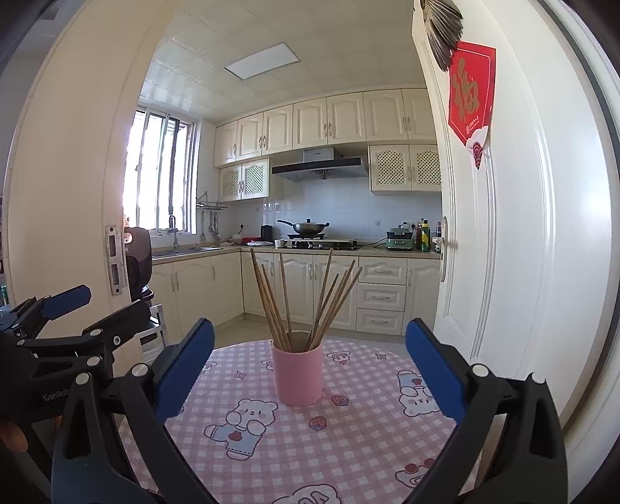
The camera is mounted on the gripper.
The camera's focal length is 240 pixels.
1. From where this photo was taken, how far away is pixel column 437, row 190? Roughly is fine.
182 cm
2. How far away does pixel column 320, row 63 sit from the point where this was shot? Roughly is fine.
148 cm
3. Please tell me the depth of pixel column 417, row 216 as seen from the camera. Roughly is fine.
214 cm
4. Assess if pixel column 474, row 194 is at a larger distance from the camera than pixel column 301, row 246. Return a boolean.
false
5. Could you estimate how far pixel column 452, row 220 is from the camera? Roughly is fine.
73 cm
